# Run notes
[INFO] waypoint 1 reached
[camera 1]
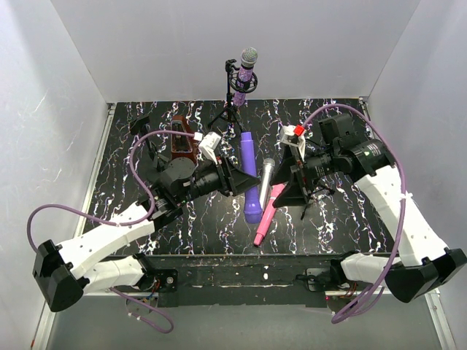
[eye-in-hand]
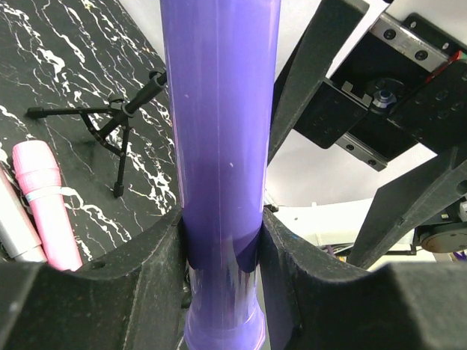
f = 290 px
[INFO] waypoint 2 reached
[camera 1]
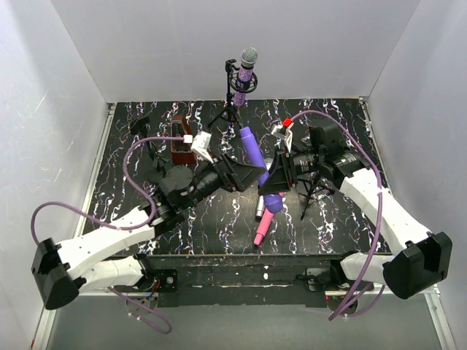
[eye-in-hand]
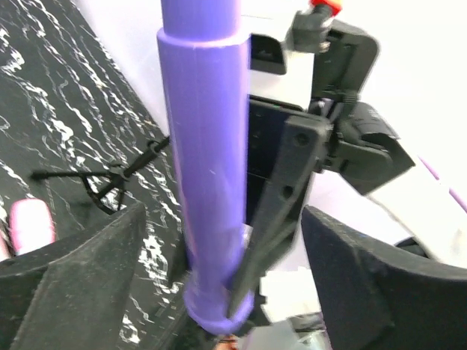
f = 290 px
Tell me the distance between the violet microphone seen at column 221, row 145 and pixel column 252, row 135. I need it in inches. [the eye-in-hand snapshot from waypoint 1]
0.4 in
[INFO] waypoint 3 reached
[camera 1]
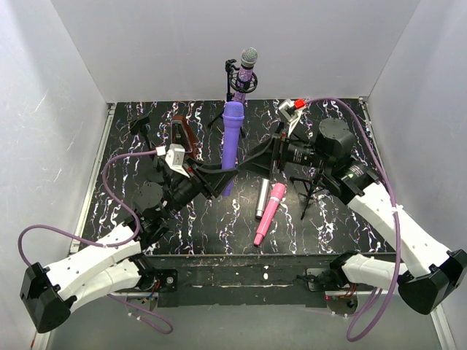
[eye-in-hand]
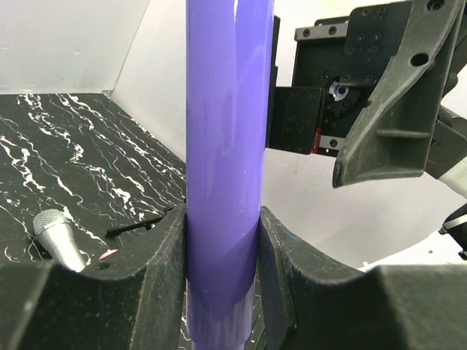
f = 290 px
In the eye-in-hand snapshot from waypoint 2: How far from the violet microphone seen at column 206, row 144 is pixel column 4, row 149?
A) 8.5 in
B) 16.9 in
B
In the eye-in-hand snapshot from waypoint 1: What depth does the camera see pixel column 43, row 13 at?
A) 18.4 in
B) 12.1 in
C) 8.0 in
A
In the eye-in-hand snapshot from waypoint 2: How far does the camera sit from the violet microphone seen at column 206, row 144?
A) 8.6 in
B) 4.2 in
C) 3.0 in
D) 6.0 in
B
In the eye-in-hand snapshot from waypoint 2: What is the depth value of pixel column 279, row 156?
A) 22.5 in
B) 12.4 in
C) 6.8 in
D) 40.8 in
C
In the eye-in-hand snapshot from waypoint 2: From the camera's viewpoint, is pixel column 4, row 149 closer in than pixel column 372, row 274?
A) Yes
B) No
B
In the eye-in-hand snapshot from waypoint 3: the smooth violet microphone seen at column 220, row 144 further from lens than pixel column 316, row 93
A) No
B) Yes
A
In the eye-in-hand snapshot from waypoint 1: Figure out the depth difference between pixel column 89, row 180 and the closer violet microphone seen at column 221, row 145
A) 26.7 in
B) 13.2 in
B
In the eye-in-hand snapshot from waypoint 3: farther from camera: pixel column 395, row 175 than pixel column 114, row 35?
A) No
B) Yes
A
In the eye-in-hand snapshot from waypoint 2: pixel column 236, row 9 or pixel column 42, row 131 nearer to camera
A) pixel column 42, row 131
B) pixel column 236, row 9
B
